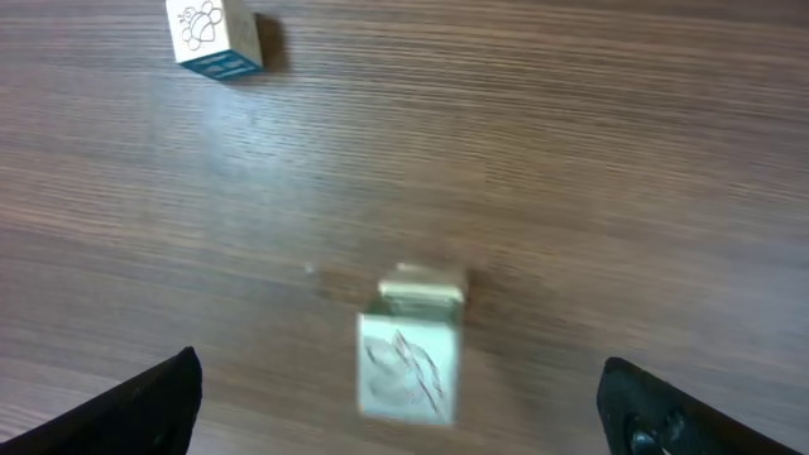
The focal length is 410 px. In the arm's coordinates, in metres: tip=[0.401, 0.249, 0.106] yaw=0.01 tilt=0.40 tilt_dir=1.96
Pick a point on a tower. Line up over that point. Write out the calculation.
Tower: pixel (405, 360)
Where the gripper would land: (414, 340)
Error right in the image ≈ -0.003 m
Error up in the image ≈ -0.007 m
Image right, in the arm's axes = (cos(yaw), sin(yaw)) = (cos(0.01), sin(0.01)) = (1.000, 0.010)
Image up, in the arm's axes = (-sin(yaw), cos(yaw)) = (-0.010, 1.000)
Move = error right * image right + error up * image up = -0.003 * (1.000, 0.010) + (-0.007) * (-0.010, 1.000) = (-0.003, -0.007) m
Goal = tip + move = (0.401, 0.249) + (-0.003, -0.007) = (0.398, 0.242) m
Length of the move = sqrt((-0.003)^2 + (-0.007)^2) = 0.008 m
Already lined up (within 0.02 m)? 0.008 < 0.02, so yes
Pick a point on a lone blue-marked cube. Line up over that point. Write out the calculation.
Lone blue-marked cube: pixel (216, 37)
Where the gripper would land: (414, 340)
Error right in the image ≈ -0.101 m
Error up in the image ≈ 0.116 m
Image right, in the arm's axes = (cos(yaw), sin(yaw)) = (cos(0.01), sin(0.01)) = (1.000, 0.010)
Image up, in the arm's axes = (-sin(yaw), cos(yaw)) = (-0.010, 1.000)
Move = error right * image right + error up * image up = -0.101 * (1.000, 0.010) + 0.116 * (-0.010, 1.000) = (-0.102, 0.115) m
Goal = tip + move = (0.401, 0.249) + (-0.102, 0.115) = (0.299, 0.364) m
Length of the move = sqrt((-0.102)^2 + 0.115^2) = 0.154 m
Already lined up (within 0.02 m)? 0.154 >= 0.02, so no
